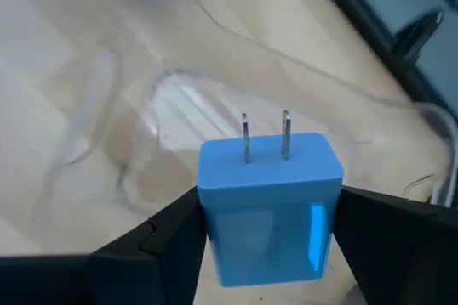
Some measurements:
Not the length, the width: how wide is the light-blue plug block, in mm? 43mm
